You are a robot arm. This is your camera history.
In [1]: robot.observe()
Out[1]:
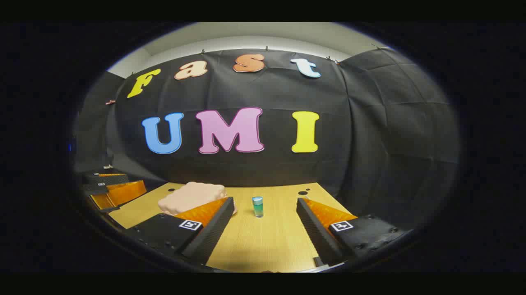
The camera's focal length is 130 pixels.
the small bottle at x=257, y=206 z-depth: 44 centimeters
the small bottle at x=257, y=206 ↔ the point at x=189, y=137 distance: 56 centimeters
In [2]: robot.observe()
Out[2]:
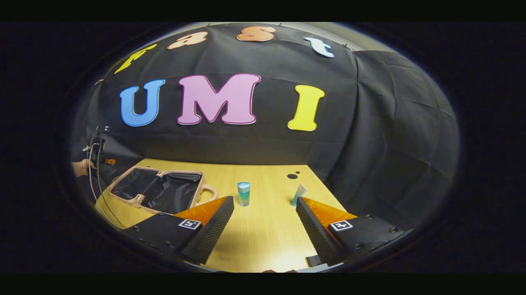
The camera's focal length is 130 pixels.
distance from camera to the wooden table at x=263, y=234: 31 centimeters
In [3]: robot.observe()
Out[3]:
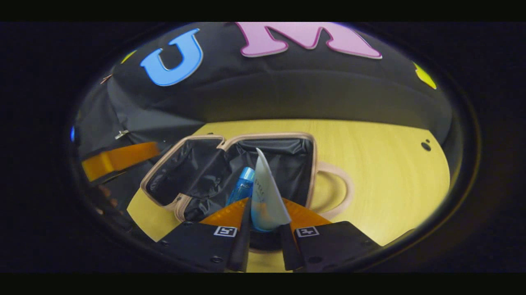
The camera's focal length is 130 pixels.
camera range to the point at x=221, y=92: 37 centimeters
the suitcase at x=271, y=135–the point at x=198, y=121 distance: 49 centimeters
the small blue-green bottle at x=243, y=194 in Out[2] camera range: 37 centimeters
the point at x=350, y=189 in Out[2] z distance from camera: 69 centimeters
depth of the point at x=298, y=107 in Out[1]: 61 centimeters
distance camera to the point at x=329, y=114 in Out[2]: 54 centimeters
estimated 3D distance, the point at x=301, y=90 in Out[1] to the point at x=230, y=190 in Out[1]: 80 centimeters
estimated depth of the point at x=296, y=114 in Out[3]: 41 centimeters
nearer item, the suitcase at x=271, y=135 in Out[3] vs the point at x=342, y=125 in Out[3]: the suitcase at x=271, y=135 in Out[3]
